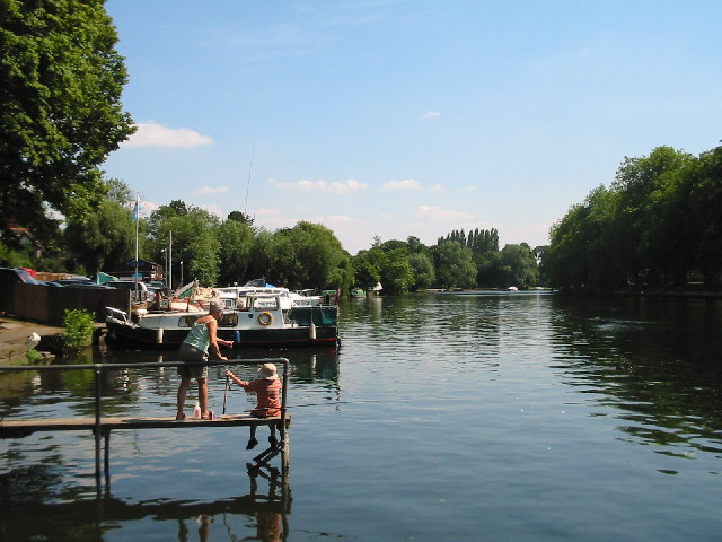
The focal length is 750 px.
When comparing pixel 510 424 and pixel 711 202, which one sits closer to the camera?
pixel 510 424

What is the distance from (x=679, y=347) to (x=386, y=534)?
90.9 ft

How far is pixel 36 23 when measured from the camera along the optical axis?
24.1 m

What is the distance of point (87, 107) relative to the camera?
93.1 feet

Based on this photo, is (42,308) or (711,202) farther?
(711,202)

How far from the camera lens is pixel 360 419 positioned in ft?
58.7

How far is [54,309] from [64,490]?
2643 cm

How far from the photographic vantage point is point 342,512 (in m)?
10.9

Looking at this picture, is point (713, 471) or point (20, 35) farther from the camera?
point (20, 35)

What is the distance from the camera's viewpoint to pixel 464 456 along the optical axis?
14.1 m

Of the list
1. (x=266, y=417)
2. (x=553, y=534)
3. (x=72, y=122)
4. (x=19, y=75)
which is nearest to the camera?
(x=553, y=534)

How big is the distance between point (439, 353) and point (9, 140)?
61.9 ft

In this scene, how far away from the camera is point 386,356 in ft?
107

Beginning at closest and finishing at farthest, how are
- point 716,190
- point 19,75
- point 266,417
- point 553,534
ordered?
point 553,534 < point 266,417 < point 19,75 < point 716,190

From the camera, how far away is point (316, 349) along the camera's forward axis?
3553 centimetres

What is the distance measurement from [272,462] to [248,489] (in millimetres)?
1590

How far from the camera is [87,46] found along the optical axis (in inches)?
1097

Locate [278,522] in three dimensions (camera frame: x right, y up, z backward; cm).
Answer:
(-115, -349, -1048)

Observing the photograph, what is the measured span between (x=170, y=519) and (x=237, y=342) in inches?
1000

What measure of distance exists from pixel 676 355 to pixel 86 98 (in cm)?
2496

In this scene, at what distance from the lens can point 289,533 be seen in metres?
10.0

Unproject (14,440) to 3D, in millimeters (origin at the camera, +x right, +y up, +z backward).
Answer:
(-7082, -3466, -15398)

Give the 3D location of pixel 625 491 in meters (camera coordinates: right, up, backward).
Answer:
(4.18, -3.49, -11.92)
